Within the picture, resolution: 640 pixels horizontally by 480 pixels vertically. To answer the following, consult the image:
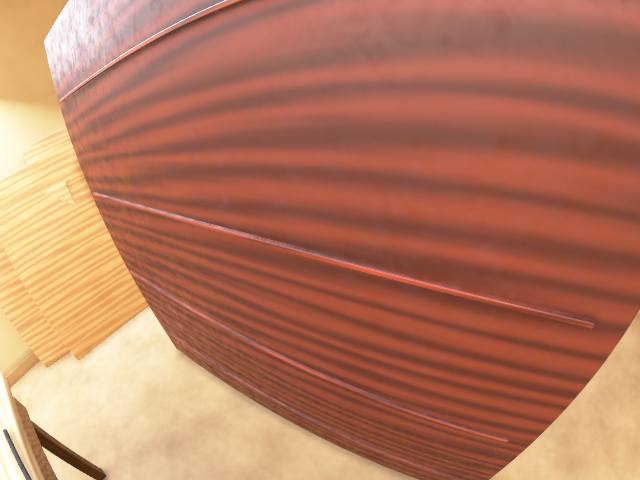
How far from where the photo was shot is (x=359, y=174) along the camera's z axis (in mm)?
436

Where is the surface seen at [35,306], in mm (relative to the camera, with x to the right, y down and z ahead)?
(-1993, 466, 1582)

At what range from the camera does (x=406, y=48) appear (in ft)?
1.002

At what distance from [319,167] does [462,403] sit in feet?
1.893

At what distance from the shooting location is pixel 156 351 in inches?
70.81

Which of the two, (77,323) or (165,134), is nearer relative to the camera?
(165,134)

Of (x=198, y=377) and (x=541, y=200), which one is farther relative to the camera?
(x=198, y=377)

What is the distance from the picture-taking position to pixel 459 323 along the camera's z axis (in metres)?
0.482

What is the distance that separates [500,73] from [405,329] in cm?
44.9

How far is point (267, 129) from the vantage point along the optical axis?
0.478 metres

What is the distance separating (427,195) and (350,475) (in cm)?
126.6

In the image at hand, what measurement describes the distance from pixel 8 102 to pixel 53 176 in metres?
0.677

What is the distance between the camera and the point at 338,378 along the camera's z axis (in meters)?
0.810

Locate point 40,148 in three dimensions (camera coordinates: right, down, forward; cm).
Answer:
(-189.1, -61.9, 152.0)

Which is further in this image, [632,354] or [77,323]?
[77,323]

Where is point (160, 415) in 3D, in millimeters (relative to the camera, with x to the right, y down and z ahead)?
(-865, 952, 1406)

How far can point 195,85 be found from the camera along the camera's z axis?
504mm

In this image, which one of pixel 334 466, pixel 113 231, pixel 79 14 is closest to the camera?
pixel 79 14

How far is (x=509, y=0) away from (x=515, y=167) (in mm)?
186

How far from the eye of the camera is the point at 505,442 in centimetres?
59.3

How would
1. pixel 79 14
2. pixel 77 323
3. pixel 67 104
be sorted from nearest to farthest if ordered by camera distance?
1. pixel 79 14
2. pixel 67 104
3. pixel 77 323

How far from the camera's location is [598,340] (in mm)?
342

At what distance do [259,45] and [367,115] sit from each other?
0.630 feet
